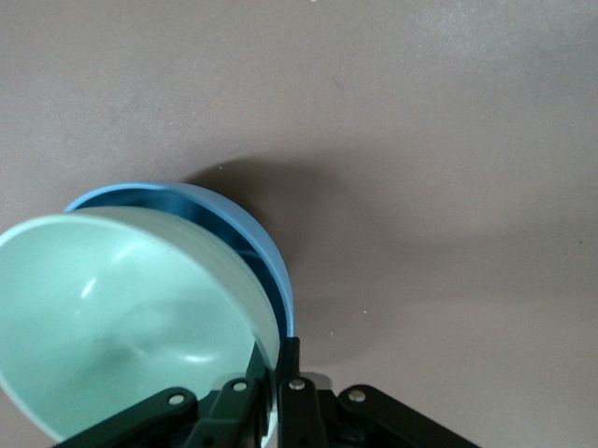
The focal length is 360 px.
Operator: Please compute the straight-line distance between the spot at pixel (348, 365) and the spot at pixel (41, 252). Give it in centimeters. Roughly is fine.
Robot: 18 cm
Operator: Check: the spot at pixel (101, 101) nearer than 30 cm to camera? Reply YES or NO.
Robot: YES
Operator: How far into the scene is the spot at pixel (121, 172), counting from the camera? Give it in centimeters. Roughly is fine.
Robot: 21 cm
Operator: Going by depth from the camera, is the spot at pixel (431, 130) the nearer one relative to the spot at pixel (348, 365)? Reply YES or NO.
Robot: YES
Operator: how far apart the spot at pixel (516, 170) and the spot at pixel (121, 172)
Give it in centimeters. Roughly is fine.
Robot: 21 cm
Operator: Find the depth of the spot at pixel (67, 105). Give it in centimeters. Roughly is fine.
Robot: 20 cm
